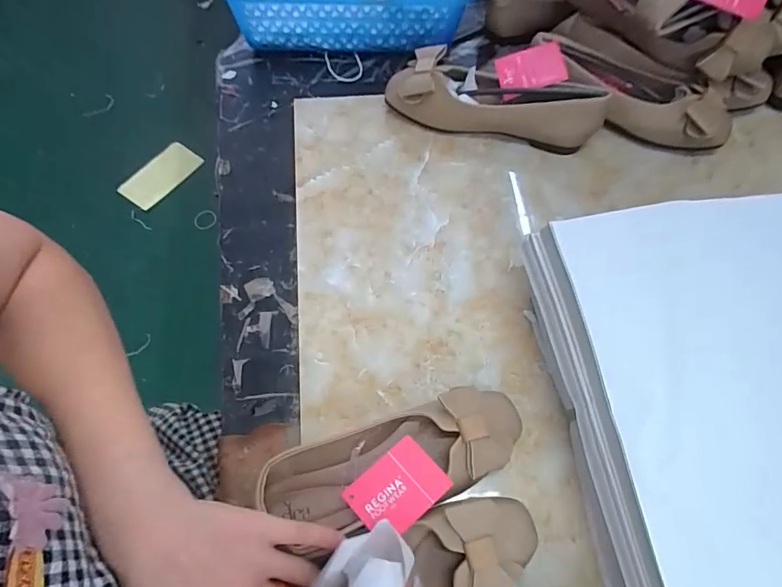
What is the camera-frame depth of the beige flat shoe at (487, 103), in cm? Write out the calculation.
Edge pixels: (391, 77), (598, 130)
True size parallel to the image plane ≈ 25.2 cm
Size in the image = √((598 - 391)² + (130 - 77)²) = 214 px
Focal length ≈ 450 px
Depth = focal length × true size / size in the image = 450 × 25.2 / 214 = 53.0 cm
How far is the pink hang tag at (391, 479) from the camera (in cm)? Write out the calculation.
Edge pixels: (362, 522), (432, 458)
True size parallel to the image plane ≈ 7.6 cm
Size in the image = √((432 - 362)² + (522 - 458)²) = 95 px
Depth = focal length × true size / size in the image = 450 × 7.6 / 95 = 36.0 cm
